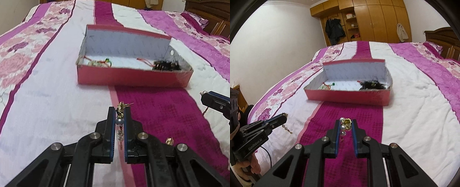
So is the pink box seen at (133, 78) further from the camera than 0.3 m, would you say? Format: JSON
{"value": false}
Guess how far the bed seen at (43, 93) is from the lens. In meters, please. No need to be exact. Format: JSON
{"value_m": 0.21}
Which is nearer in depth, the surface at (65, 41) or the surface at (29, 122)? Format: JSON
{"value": "surface at (29, 122)"}
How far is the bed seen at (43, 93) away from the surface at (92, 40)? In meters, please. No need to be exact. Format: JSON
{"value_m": 0.21}
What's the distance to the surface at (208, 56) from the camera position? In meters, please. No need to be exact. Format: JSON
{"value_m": 0.51}
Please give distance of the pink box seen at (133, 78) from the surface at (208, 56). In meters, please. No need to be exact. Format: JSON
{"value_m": 0.55}
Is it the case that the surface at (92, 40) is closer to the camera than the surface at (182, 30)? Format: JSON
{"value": true}
